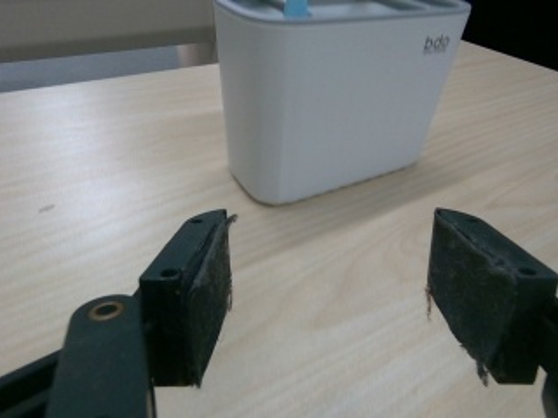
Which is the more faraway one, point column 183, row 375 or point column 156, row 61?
point column 156, row 61

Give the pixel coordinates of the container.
column 333, row 96

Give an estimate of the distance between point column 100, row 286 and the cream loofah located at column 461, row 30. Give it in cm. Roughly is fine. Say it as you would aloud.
can't see any cream loofah

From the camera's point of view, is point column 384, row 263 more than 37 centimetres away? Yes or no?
no

